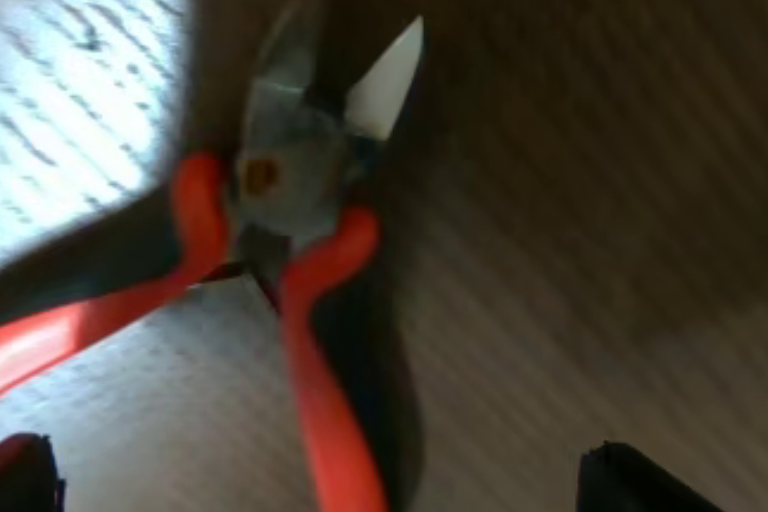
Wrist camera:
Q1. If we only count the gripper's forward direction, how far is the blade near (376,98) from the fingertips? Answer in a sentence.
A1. Counting only the direction the gripper points, the blade near (376,98) is ahead of the jaw tips by 1.4cm.

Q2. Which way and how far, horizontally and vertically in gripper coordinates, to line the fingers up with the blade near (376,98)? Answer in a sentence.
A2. Aligning the claw with the blade near (376,98) in the gripper frame takes 0.7cm to the right and 4.5cm up.

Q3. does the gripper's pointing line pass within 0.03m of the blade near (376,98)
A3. no

